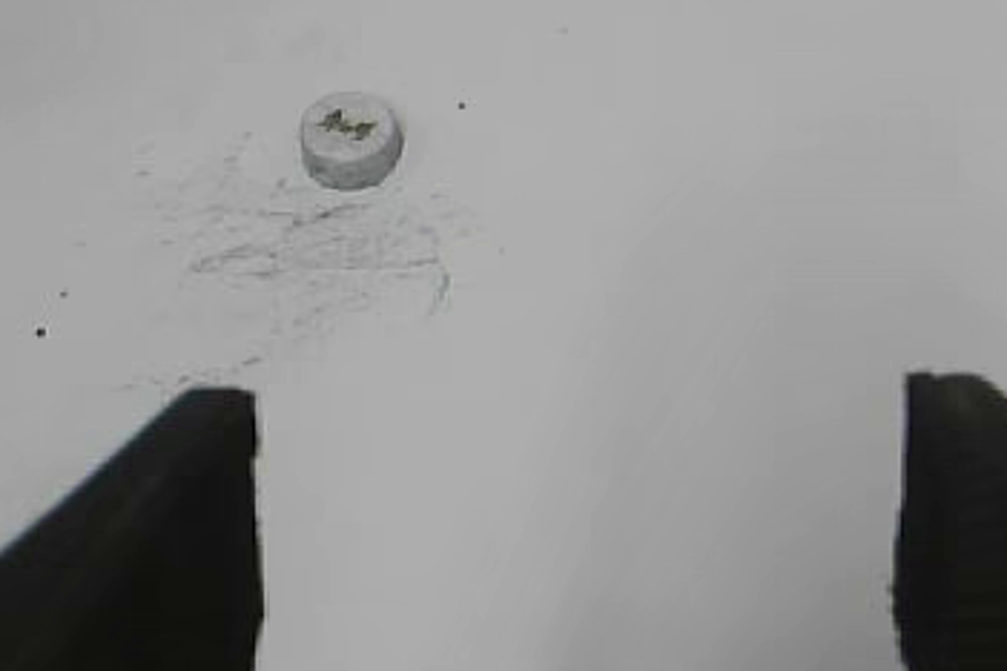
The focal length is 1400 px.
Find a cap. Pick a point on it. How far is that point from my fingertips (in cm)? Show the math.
Where the fingertips would meet: pixel (585, 488), depth ≈ 12.1 cm
Cap: pixel (348, 136), depth ≈ 41.9 cm
Forward = object depth - fingertip depth = 41.9 - 12.1 = 29.8 cm
Right of the fingertips ≈ -7.3 cm
Down from the fingertips ≈ -4.2 cm
Straight-line distance = sqrt(forward^2 + right^2 + down^2) = sqrt(29.8^2 + (-7.3)^2 + (-4.2)^2) = 31.0 cm
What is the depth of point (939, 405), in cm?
11.0
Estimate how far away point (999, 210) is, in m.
0.42
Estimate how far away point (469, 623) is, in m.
0.35
